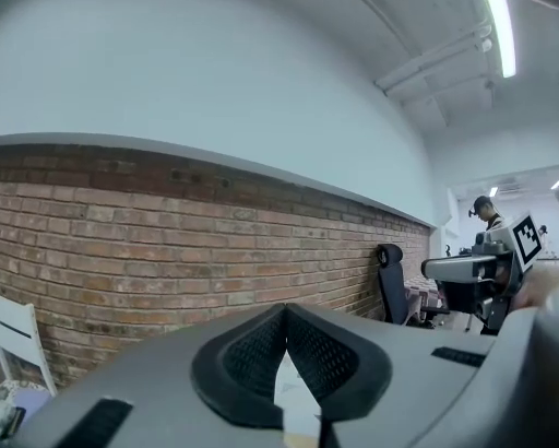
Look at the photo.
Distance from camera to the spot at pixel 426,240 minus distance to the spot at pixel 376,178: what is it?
about 98.8 centimeters
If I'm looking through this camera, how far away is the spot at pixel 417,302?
about 113.4 centimeters
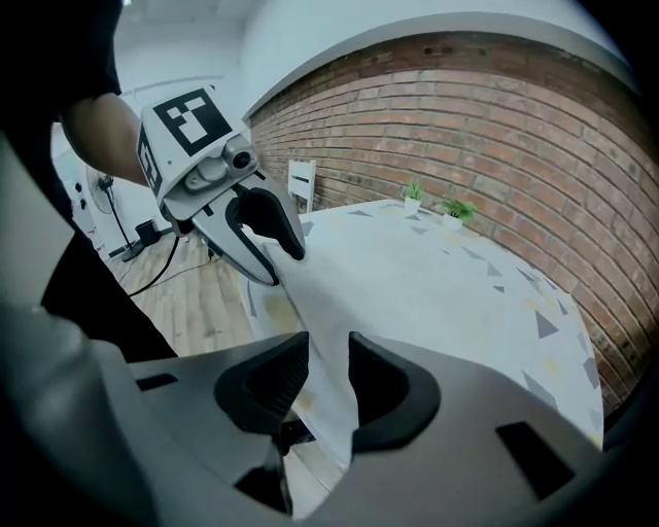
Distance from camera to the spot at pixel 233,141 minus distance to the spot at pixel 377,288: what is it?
about -9.0 centimeters
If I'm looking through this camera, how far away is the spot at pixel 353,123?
about 60.4 centimeters
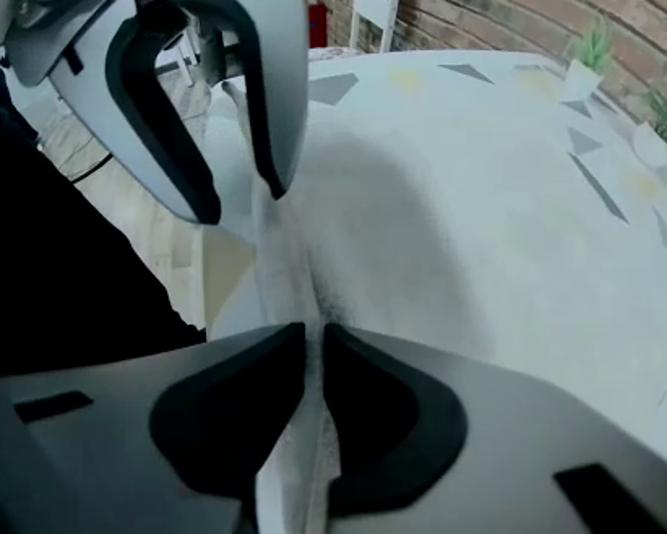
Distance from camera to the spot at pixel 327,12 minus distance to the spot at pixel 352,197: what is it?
about 87.8 centimeters
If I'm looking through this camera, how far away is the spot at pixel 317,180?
about 15.7 centimeters
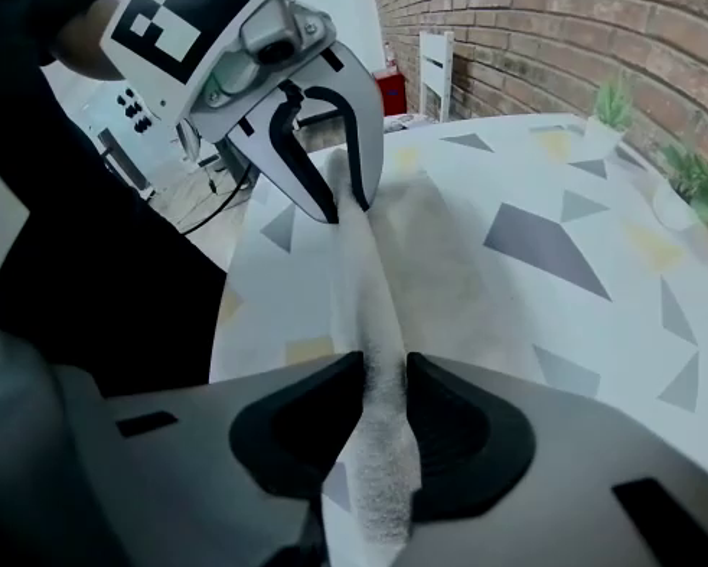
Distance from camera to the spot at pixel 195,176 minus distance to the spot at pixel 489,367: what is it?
about 222.3 centimeters
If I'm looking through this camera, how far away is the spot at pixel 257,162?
about 13.1 centimeters
